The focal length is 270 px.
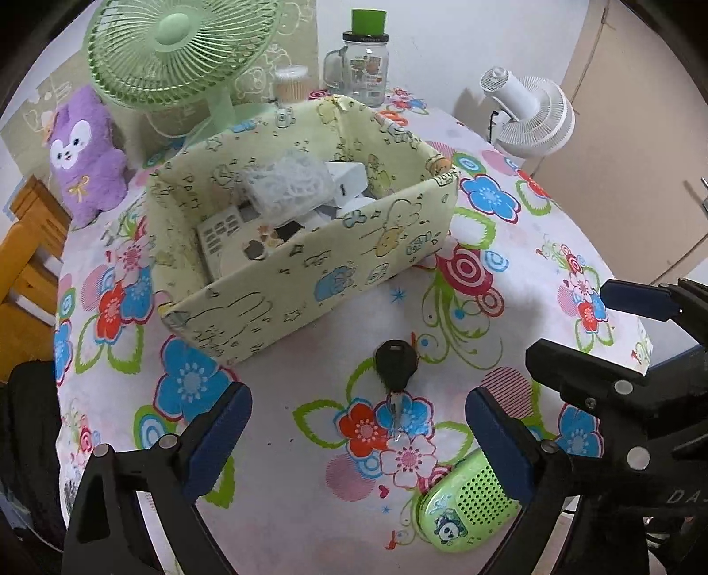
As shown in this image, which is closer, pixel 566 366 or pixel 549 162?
pixel 566 366

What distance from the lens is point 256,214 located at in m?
0.246

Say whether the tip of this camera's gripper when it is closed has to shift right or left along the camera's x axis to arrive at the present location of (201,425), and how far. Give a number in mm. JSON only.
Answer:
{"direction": "left", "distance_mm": 54}

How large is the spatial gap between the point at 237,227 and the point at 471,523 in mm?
305

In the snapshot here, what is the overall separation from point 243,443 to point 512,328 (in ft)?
0.796

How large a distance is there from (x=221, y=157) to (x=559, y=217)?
1.345 feet

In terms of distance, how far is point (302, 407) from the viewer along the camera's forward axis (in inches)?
7.28

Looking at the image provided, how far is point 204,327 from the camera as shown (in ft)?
0.419

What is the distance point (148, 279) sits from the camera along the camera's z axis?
0.223 metres

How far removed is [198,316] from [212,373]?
9.5 centimetres

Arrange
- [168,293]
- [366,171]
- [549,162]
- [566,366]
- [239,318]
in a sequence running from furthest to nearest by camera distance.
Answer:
1. [549,162]
2. [366,171]
3. [239,318]
4. [168,293]
5. [566,366]

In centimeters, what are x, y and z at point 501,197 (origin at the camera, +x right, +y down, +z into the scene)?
(18.3, -14.1, 28.8)

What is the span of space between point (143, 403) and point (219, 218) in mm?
183

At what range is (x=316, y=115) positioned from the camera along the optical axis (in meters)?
0.203

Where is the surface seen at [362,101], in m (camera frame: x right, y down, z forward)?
(0.010, -0.345, 0.354)

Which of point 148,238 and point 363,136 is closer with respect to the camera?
point 148,238

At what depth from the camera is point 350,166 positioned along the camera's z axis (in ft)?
0.717

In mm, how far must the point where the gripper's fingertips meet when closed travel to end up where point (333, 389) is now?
68

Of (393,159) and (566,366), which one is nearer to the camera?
(566,366)

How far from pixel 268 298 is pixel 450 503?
0.606 feet

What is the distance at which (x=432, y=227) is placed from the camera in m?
0.182

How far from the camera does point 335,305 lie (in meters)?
0.201

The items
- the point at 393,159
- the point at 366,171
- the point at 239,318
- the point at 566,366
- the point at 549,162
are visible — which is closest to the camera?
the point at 566,366

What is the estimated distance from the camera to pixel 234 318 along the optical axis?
0.138 m

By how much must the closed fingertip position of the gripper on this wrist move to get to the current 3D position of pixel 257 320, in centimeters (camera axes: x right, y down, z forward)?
(-5.8, -2.8, 2.3)

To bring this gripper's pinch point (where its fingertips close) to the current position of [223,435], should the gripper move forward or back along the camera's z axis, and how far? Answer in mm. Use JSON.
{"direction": "back", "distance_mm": 48}

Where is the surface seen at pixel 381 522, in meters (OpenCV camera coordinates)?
(0.018, 0.154, 0.151)
